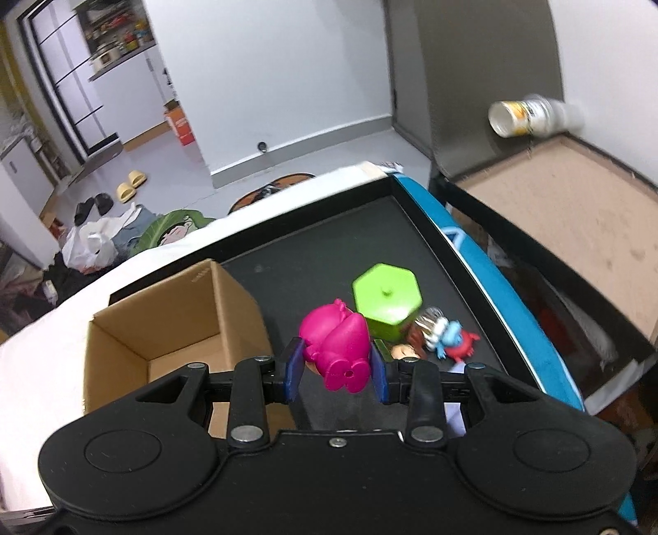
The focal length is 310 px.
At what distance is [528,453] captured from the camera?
0.144ft

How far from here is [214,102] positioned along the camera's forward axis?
1.034m

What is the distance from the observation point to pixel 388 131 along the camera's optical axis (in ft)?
4.521

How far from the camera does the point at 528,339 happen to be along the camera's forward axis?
0.230m

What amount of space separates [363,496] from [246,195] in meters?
1.277

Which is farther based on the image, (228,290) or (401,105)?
(401,105)

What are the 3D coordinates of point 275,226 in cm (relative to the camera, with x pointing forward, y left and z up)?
(34.6, 7.3, 5.5)

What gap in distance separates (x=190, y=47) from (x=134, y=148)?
4.999 feet

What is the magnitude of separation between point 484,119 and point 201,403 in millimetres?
571

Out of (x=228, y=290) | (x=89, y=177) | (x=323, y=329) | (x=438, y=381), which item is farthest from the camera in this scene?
(x=89, y=177)

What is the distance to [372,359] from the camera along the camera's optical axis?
11.9 cm

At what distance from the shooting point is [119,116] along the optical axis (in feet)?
5.480

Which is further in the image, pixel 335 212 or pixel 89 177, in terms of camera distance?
pixel 89 177

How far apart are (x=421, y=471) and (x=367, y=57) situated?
4.659 ft

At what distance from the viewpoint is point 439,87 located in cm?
40.8

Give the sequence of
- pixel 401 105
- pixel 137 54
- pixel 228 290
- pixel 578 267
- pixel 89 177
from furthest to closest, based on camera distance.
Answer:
1. pixel 89 177
2. pixel 137 54
3. pixel 401 105
4. pixel 578 267
5. pixel 228 290

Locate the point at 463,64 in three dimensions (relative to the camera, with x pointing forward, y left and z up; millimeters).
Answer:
(390, -207, 347)

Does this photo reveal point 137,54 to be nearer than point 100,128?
Yes

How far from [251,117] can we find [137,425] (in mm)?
1333

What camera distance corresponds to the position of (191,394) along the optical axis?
71 millimetres

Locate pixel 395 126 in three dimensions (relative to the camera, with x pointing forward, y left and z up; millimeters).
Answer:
(1363, -278, 724)

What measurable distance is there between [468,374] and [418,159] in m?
1.280

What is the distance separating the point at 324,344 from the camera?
0.121m
